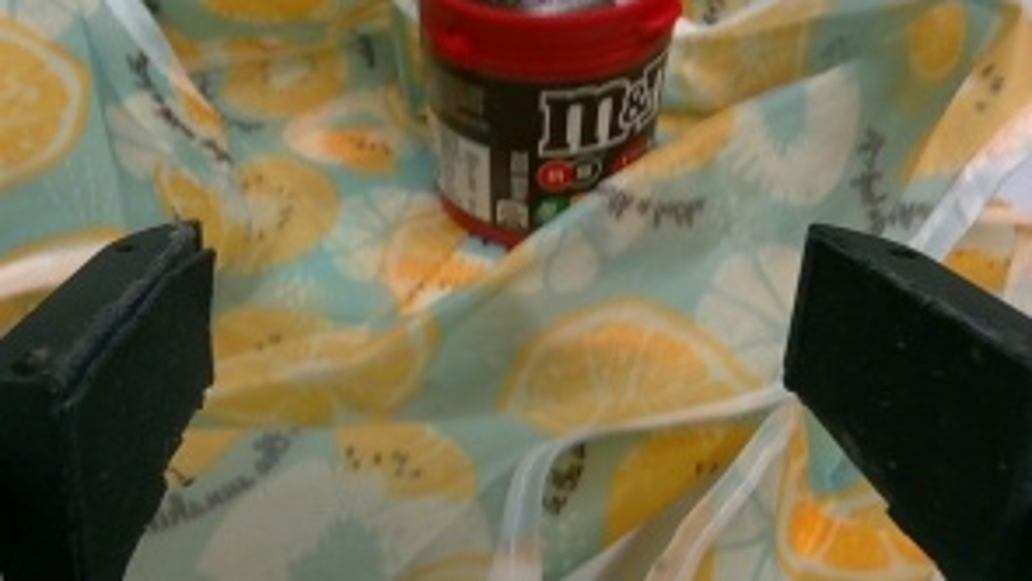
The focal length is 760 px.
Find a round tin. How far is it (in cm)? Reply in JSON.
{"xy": [550, 5], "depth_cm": 16.6}
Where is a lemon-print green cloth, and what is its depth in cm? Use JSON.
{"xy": [498, 418], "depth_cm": 14.6}
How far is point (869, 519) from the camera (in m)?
0.151
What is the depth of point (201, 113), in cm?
19.4
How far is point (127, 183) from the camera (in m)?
0.153
